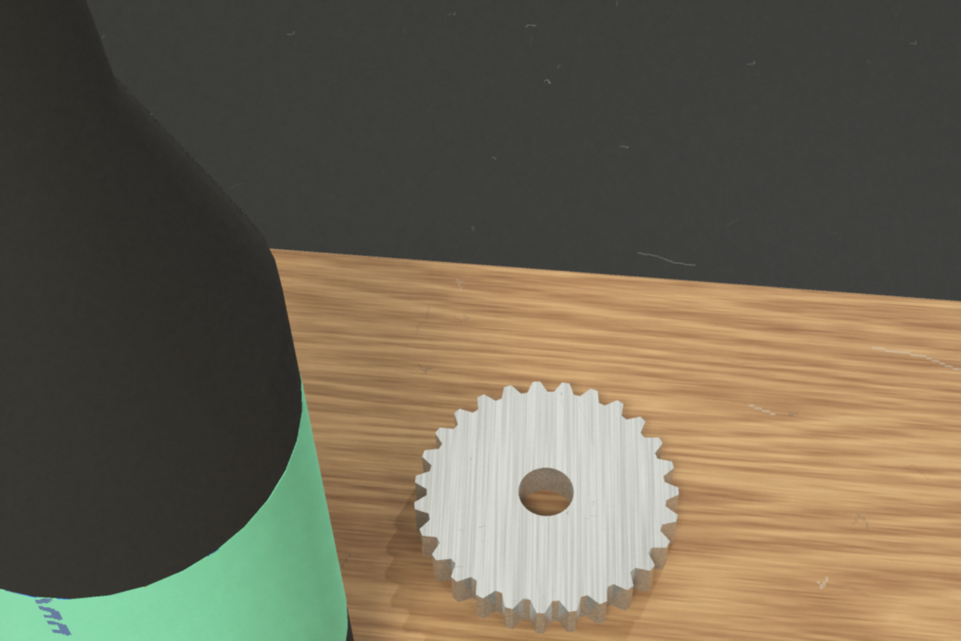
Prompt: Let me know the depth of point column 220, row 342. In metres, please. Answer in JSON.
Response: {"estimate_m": 0.198}

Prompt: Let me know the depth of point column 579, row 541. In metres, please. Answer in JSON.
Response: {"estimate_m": 0.335}

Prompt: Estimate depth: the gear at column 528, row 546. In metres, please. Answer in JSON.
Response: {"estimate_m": 0.334}

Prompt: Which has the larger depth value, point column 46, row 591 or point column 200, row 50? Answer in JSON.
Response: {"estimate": "point column 200, row 50"}

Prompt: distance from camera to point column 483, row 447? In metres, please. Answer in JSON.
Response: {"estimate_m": 0.349}

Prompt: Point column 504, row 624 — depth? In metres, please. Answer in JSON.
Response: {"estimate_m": 0.334}

